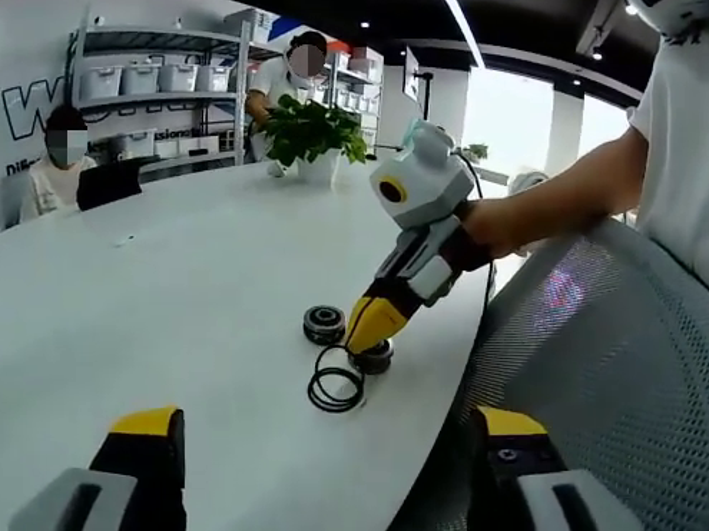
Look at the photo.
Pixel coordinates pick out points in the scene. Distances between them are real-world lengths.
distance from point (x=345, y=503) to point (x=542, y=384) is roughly 192 mm
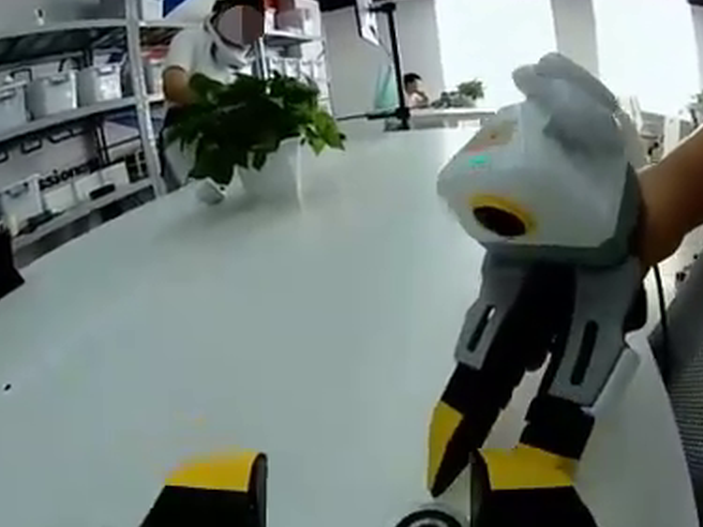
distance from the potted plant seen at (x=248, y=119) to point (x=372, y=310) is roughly 532 mm
